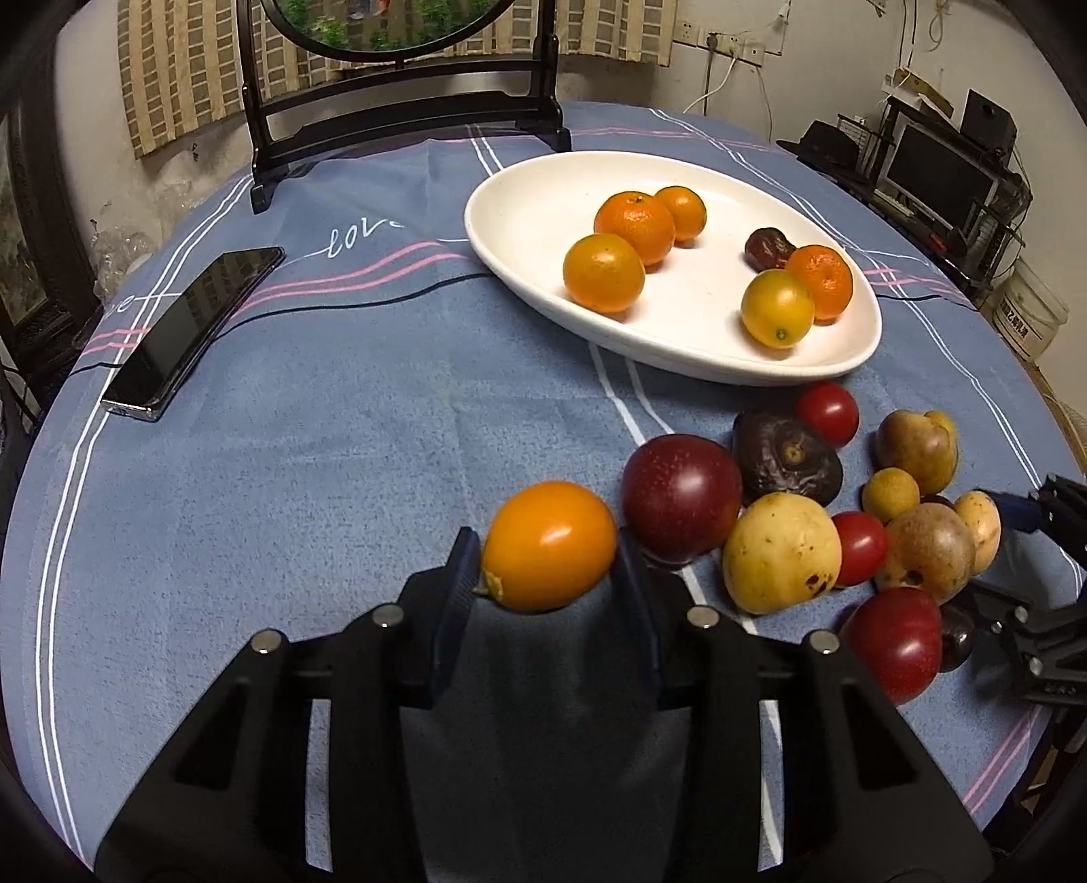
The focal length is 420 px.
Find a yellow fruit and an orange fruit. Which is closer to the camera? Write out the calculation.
Yellow fruit: at (549, 547), depth: about 10.2 cm
Orange fruit: at (636, 216), depth: about 19.5 cm
Depths: 10.2 < 19.5
Closer: yellow fruit
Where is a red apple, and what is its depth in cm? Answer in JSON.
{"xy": [681, 482], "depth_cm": 11.0}
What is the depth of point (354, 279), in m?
0.215
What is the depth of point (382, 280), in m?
0.212
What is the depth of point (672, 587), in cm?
9.1
